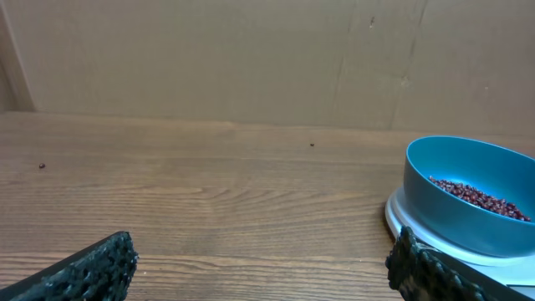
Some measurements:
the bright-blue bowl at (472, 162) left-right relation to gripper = right
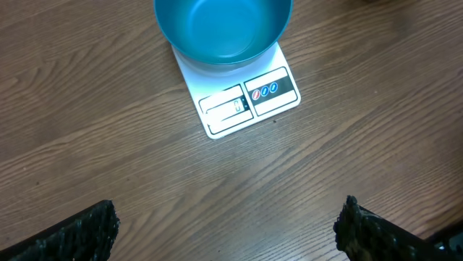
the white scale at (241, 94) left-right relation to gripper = right
